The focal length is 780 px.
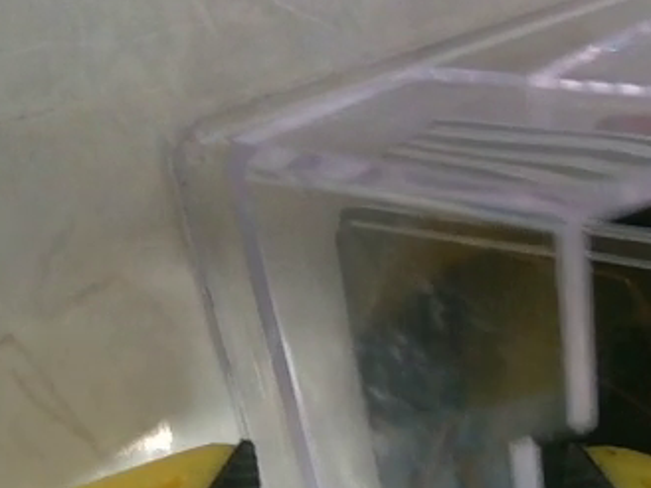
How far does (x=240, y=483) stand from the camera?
8.6cm

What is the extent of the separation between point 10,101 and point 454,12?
57mm

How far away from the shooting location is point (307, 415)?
0.364ft

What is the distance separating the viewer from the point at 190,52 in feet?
0.291

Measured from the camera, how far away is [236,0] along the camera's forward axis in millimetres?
89

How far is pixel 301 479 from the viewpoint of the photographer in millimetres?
116

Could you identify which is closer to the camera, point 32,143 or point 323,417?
point 32,143

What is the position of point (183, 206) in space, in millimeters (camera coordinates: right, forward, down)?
(-17, 95, -5)

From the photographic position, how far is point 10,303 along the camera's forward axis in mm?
89

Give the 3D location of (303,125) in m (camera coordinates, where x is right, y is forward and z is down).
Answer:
(-0.003, 0.098, -0.015)

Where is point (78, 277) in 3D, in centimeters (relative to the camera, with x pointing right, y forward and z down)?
(-2.8, 9.1, 0.4)

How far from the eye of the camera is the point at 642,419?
83 millimetres

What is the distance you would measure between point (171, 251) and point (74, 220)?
12 mm

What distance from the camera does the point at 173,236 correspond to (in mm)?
95

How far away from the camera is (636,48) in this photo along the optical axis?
12.3cm

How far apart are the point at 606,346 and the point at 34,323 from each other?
0.209 ft

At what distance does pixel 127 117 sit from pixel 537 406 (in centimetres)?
5.5

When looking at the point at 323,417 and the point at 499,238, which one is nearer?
the point at 499,238

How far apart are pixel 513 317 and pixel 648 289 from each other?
0.014 metres
